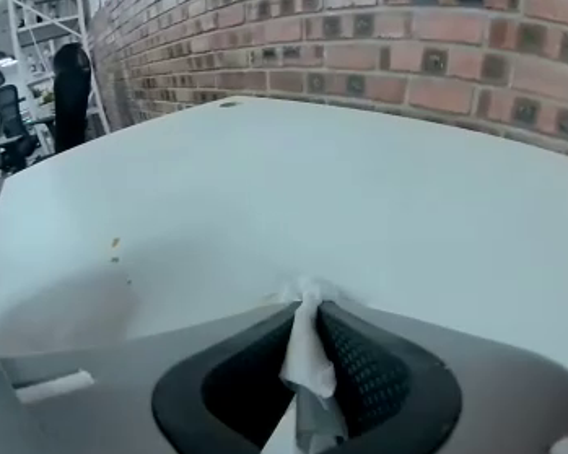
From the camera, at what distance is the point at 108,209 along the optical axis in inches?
8.94

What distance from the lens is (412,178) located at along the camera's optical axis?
0.22 metres

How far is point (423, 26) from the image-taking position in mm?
281

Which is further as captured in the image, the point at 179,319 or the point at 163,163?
the point at 163,163

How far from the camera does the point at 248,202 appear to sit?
216 millimetres

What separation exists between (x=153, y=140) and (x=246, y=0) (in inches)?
17.27

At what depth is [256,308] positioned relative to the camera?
14.1cm

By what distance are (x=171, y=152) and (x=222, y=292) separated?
0.864 feet

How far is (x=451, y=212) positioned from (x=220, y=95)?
760mm

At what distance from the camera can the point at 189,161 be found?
298 mm

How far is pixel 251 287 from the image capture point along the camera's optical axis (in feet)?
0.48

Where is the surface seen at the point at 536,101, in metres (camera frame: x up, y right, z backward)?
(0.180, 0.392, -0.232)

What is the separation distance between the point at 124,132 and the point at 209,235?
42.6cm

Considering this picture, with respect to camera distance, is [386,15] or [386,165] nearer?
[386,165]

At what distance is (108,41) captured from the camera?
1.16 metres

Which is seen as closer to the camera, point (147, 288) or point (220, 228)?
point (147, 288)

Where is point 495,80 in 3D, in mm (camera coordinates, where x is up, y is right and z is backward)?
(222, 335, -259)
